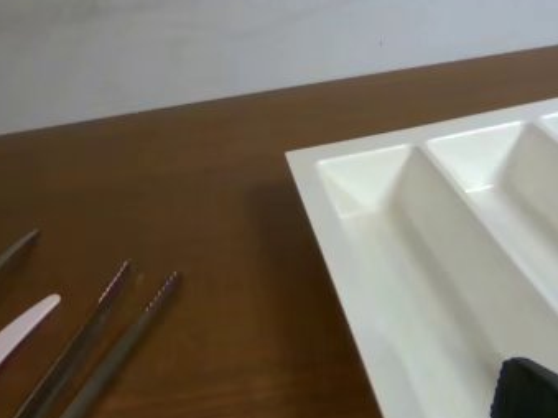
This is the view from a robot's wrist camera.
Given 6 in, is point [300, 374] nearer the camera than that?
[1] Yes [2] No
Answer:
2
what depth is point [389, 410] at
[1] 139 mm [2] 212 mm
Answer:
2
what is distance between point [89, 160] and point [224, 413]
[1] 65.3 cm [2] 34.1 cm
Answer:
2
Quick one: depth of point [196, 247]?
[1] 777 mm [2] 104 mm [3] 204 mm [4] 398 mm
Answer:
4
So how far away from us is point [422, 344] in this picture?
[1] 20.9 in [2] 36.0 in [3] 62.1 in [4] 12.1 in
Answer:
4
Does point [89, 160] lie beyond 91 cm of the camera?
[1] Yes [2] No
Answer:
2
